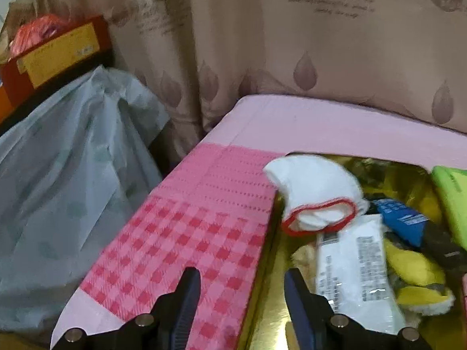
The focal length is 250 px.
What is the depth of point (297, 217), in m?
0.19
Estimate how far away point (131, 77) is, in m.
0.64
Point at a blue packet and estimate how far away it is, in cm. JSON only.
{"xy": [402, 217], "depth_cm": 19.6}
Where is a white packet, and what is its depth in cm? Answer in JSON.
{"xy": [360, 271], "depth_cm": 15.4}
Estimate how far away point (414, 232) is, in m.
0.17
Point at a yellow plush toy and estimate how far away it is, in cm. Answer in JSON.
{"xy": [416, 271], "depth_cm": 14.0}
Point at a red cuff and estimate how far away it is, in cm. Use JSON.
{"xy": [299, 219], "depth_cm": 18.6}
